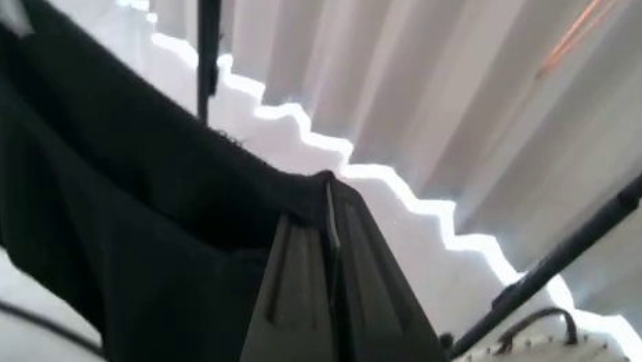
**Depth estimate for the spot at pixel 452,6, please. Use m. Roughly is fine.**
About 1.1 metres.

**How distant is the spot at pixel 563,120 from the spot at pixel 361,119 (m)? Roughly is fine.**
About 0.5 metres.

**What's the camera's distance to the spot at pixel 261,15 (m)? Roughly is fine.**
About 1.4 metres.

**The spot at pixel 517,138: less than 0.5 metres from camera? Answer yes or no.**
No.

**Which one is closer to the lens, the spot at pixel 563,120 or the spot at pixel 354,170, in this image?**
The spot at pixel 563,120.

